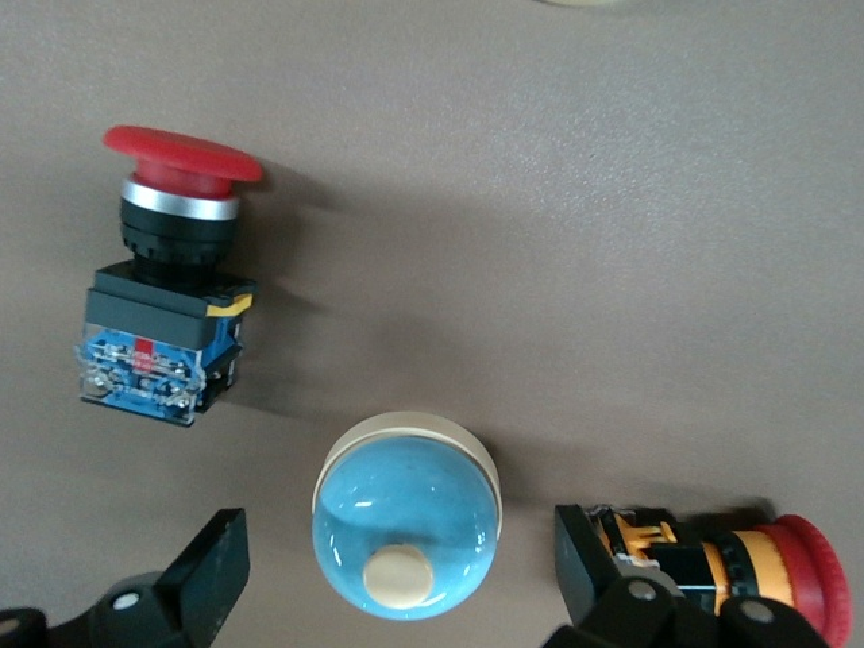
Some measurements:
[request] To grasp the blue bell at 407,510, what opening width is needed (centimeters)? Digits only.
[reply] 5.9
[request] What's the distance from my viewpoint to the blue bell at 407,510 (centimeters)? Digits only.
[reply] 14.9
